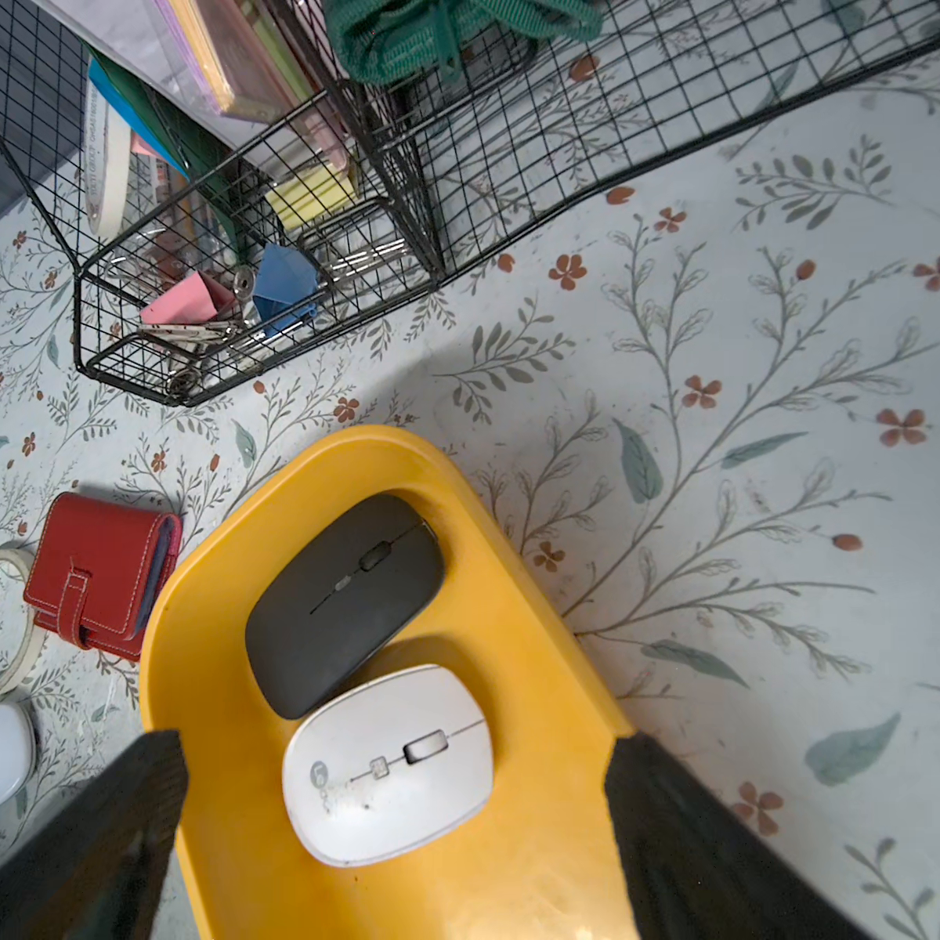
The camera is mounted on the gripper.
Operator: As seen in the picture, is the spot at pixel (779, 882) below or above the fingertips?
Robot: The spot at pixel (779, 882) appears below the fingertips in the picture.
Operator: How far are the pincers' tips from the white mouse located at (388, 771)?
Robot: 0.125 m.
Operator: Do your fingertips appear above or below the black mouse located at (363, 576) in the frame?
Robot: In the frame, the fingertips are below the black mouse located at (363, 576).
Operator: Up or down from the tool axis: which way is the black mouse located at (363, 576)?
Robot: Go down.
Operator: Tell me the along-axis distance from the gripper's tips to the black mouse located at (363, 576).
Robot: Close to 0.124 m.
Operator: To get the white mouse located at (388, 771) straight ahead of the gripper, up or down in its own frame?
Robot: Move down.
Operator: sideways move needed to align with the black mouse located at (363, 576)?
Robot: Estimate: 0.018 m left.
